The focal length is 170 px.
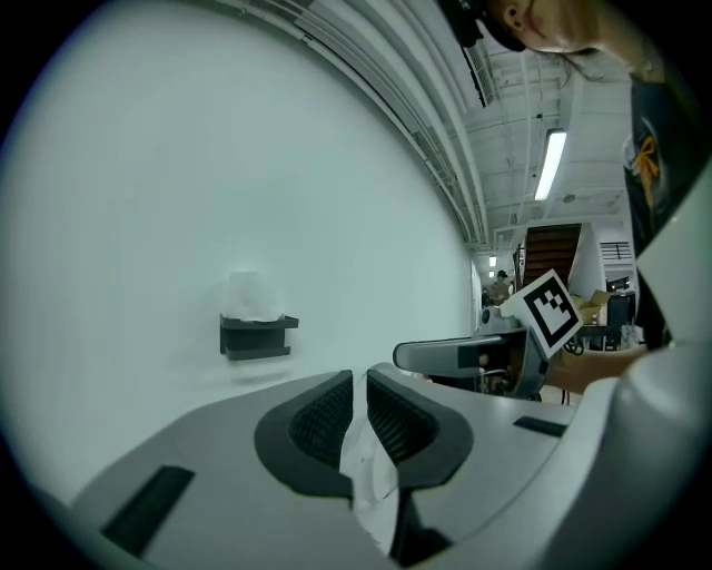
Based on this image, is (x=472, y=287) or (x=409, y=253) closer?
(x=409, y=253)

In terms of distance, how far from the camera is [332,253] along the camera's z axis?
596mm

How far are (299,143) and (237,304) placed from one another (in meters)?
0.59

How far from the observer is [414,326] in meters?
1.09

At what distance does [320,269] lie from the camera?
55.7cm

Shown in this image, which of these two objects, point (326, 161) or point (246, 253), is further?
point (326, 161)

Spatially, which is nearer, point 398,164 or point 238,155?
point 238,155

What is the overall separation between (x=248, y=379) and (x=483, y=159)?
281.7 centimetres

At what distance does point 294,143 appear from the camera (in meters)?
0.47

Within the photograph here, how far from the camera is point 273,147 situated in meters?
0.41

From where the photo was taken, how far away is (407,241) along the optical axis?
1070 mm

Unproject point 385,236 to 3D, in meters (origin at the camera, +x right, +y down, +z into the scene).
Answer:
(0.146, -0.262, 0.867)

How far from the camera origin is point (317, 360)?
52.4 cm

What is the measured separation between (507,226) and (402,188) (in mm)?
3137

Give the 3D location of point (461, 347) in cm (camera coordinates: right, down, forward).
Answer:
(8.8, 5.3, 12.6)

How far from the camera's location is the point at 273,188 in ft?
1.40

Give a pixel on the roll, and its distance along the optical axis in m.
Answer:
(247,293), 0.315 m

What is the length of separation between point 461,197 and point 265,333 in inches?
104.81
